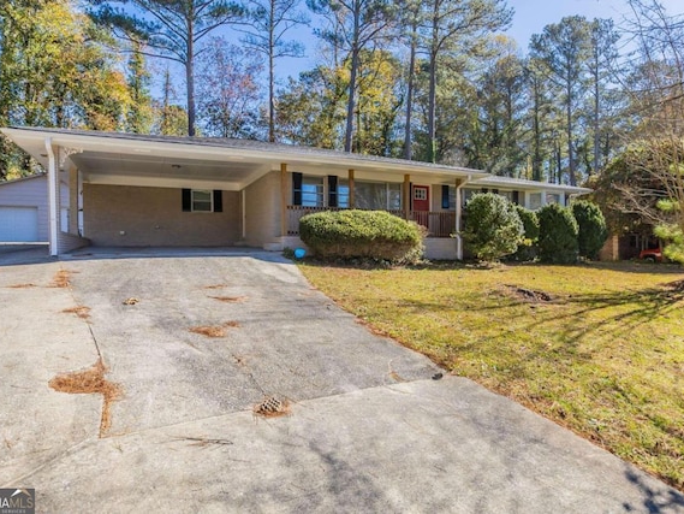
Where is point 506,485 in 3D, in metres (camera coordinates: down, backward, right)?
(1.27, -2.28, 0.92)

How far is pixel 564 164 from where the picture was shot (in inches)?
1588

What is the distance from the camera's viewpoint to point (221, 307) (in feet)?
18.8

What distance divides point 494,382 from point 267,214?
32.5ft

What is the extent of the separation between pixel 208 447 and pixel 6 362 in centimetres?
212

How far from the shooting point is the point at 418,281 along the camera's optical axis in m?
8.95

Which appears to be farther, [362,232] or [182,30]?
[182,30]

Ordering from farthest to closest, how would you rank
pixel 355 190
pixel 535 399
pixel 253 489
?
pixel 355 190 → pixel 535 399 → pixel 253 489

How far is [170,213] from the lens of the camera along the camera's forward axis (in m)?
15.0

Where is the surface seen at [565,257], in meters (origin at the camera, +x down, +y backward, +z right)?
(0.00, -14.02, 7.66)

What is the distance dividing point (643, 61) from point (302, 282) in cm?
712

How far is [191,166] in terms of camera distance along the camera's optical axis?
12694 mm

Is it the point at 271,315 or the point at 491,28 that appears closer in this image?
the point at 271,315

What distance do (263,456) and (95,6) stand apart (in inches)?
972

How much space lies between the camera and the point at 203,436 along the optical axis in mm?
2546

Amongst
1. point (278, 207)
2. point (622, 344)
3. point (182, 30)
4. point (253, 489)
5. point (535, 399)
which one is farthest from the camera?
point (182, 30)

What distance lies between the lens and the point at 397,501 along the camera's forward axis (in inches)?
82.5

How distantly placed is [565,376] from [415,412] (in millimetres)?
1716

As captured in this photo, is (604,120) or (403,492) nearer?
(403,492)

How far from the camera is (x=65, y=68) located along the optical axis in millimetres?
21005

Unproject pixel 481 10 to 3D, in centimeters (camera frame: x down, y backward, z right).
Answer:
(-1327, -2204, 751)

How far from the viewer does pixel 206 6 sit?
834 inches

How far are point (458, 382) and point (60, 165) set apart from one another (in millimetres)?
10341
